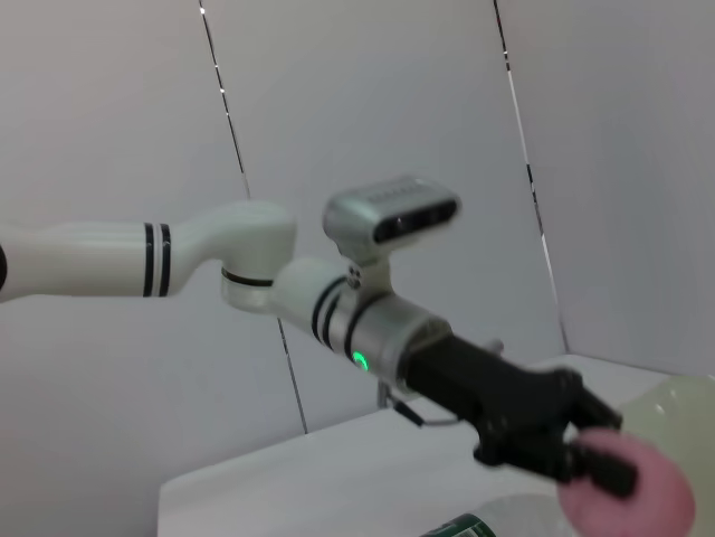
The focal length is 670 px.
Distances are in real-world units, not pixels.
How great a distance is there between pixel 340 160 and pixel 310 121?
0.216 feet

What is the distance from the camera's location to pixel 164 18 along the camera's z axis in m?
0.868

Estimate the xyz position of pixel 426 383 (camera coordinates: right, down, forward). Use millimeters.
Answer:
(42, 78, 466)

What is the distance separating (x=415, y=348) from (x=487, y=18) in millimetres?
656

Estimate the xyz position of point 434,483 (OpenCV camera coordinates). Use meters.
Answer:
(0.067, 0.208, 0.660)

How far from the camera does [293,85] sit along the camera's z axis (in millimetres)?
908

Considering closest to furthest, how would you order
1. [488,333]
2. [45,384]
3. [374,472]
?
[374,472] → [45,384] → [488,333]

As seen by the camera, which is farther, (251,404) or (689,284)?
(251,404)

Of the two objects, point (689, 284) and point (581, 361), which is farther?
point (581, 361)

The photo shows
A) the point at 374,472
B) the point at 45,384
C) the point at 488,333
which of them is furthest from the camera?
the point at 488,333

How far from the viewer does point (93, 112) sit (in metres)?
0.851

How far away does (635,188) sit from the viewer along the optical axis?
791 millimetres

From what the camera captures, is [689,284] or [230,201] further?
[230,201]

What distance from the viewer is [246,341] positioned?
904 millimetres

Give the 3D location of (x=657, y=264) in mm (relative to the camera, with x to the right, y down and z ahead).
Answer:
(337, -6, 787)

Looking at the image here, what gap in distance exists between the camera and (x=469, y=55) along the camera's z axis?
3.157 ft

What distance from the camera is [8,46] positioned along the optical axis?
82.4 cm

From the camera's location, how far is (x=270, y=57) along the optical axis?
2.953 ft

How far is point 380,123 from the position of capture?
0.937 metres

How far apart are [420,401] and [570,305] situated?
0.839ft

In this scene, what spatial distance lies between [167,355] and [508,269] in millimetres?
492

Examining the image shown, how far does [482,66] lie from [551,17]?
0.430 ft

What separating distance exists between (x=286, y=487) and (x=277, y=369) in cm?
20.5
